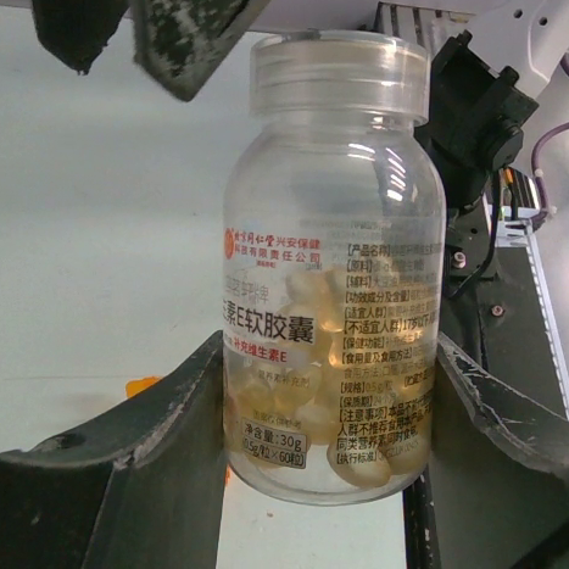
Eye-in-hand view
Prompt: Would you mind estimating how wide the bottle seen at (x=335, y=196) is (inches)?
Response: Edge to edge, the bottle seen at (x=335, y=196) spans 1.8 in.

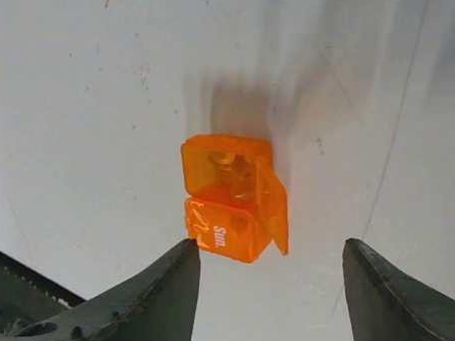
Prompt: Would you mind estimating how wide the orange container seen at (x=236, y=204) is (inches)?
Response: Edge to edge, the orange container seen at (x=236, y=204) spans 1.9 in.

